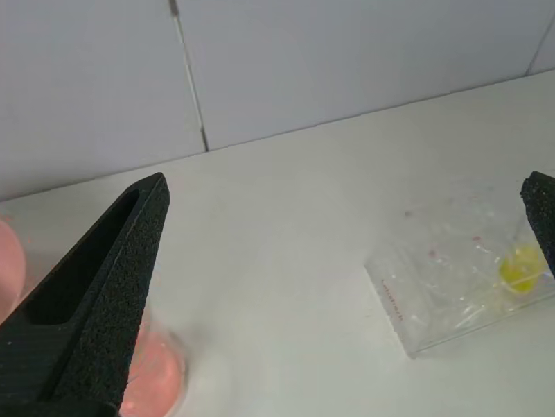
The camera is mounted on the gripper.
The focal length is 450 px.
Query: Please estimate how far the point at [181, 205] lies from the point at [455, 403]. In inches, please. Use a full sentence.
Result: Taking depth into account, the point at [181, 205] and the point at [455, 403] are 11.4 inches apart.
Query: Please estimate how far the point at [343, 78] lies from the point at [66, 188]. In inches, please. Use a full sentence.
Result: Taking depth into account, the point at [343, 78] and the point at [66, 188] are 11.5 inches apart.
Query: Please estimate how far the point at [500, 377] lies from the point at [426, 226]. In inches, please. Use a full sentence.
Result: Taking depth into account, the point at [500, 377] and the point at [426, 226] are 5.5 inches apart.
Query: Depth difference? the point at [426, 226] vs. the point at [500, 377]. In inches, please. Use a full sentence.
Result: Behind the point at [500, 377], at a greater camera distance, sits the point at [426, 226], by 3.0 inches.
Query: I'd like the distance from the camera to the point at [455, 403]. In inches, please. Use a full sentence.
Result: In this image, the depth of the point at [455, 403] is roughly 12.6 inches.
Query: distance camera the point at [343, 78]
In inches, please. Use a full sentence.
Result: The point at [343, 78] lies at roughly 17.4 inches from the camera.
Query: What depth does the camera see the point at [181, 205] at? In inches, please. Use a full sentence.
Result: Looking through the camera, the point at [181, 205] is about 17.1 inches away.
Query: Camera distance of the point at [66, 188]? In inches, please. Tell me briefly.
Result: The scene depth at the point at [66, 188] is 17.6 inches.
